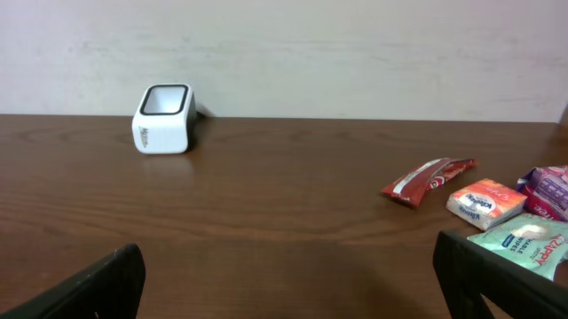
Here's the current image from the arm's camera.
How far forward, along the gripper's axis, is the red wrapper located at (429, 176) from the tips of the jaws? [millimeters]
266 millimeters
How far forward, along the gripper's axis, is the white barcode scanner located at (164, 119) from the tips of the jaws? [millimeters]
369 millimeters
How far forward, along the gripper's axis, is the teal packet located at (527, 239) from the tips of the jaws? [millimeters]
147 millimeters
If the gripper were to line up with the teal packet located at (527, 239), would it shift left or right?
right
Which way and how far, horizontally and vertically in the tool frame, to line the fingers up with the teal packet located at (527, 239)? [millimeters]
right by 236 millimeters, down by 114 millimeters
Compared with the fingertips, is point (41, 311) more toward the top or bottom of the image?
bottom
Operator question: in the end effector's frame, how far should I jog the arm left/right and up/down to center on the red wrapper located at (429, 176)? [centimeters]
right by 19.4 centimeters, down by 10.9 centimeters
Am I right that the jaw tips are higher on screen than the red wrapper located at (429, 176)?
no
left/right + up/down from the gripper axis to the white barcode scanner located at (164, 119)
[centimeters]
left by 18.9 centimeters, down by 6.2 centimeters
